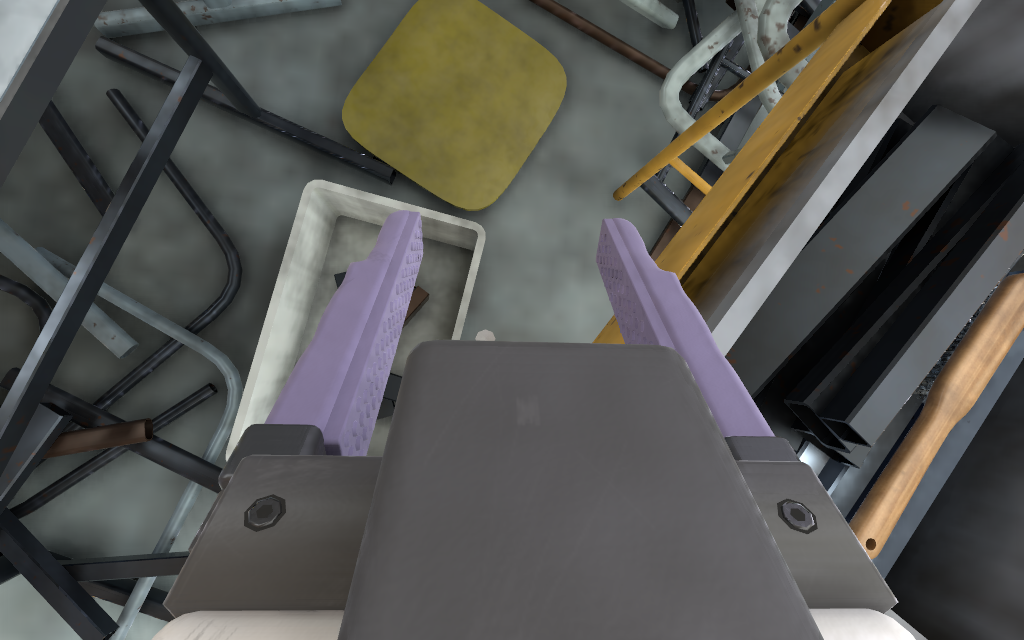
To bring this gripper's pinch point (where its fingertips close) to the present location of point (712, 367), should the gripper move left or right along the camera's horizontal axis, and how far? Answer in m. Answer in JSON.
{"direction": "right", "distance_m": 0.043}

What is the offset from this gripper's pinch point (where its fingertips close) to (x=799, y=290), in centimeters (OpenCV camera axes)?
(22.5, 0.7, 19.3)

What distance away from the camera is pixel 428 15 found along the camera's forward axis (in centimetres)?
97.8

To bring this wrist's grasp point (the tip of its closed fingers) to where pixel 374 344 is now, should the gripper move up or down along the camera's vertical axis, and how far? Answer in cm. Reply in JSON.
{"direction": "down", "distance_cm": 3.6}

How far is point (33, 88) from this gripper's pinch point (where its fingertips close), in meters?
0.279

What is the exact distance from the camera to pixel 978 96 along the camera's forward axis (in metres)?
0.381

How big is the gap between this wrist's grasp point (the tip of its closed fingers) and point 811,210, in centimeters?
20.9

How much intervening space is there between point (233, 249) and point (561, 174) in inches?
27.28

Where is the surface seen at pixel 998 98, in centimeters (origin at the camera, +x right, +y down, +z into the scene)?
(39.5, -18.0, 37.4)

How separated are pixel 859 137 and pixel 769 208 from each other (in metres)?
0.074

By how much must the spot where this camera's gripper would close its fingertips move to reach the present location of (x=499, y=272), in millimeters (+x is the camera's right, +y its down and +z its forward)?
(-27, -72, 824)

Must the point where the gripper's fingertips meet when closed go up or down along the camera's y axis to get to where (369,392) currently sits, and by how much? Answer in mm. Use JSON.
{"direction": "down", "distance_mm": 45}

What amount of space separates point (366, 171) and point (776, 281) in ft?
2.807

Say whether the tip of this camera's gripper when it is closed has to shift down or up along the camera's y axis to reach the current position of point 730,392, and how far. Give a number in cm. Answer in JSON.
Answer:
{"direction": "down", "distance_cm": 4.5}

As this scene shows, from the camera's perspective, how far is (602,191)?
103.0 cm

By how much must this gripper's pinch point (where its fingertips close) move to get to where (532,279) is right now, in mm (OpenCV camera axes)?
(45, -58, 832)

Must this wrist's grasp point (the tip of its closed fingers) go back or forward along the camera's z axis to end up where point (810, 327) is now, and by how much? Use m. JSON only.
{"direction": "forward", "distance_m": 0.184}

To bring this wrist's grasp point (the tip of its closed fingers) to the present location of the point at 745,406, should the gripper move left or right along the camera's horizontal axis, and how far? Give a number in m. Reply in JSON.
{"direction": "right", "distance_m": 0.046}

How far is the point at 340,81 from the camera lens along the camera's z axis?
3.192 feet

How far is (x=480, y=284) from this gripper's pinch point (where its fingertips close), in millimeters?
821
